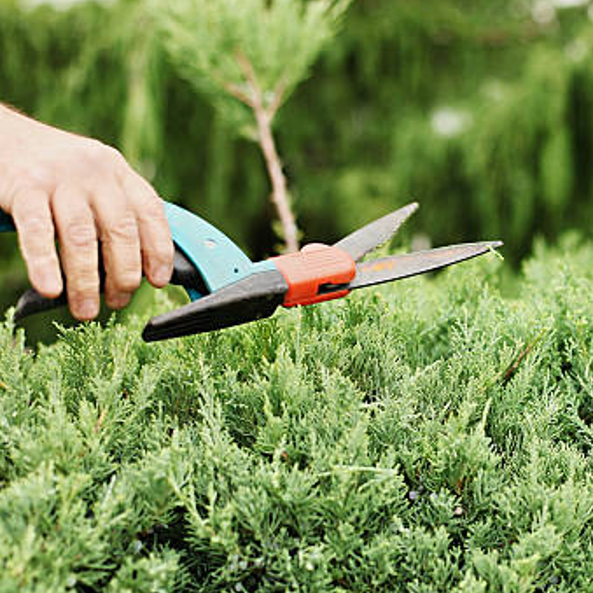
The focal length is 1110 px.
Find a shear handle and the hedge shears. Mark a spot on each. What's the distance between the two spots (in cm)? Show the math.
Shear handle: at (60, 301), depth ≈ 64.4 cm
Hedge shears: at (249, 280), depth ≈ 62.2 cm
Gap across the image ≈ 11.4 cm
Depth gap = 64.4 - 62.2 = 2.2 cm
Total distance = sqrt(gap across the image^2 + depth gap^2) = sqrt(11.4^2 + 2.2^2) = 11.6 cm
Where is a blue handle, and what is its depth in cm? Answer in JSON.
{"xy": [182, 231], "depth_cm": 65.9}
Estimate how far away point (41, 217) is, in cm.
60.6
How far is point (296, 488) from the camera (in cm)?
53.8
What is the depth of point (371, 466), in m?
0.57
